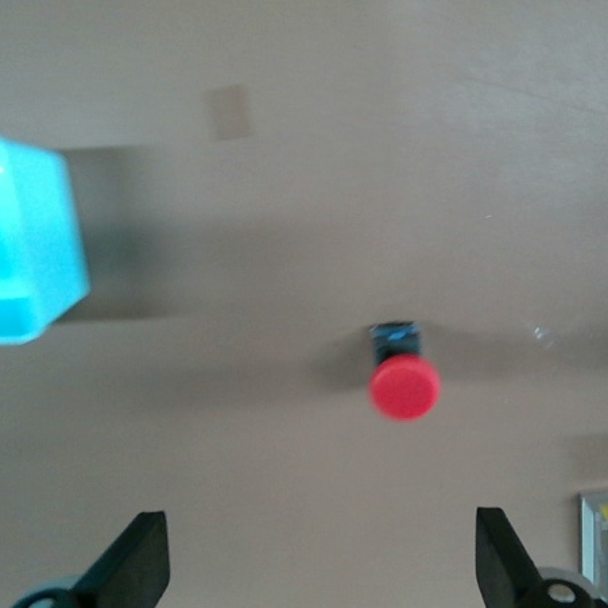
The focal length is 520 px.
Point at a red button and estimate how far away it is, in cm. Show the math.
Pixel: (405, 382)
Edges: (370, 387), (440, 387)
Size in the image = 440 - 370 = 70 px
Real size: about 3.9 cm
Depth = focal length * real size / size in the image = 520 * 3.9 / 70 = 29.0 cm
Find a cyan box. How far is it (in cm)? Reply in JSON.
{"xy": [4, 267], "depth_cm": 34.1}
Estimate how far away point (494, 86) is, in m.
0.312
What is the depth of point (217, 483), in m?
0.387
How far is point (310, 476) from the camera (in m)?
0.387
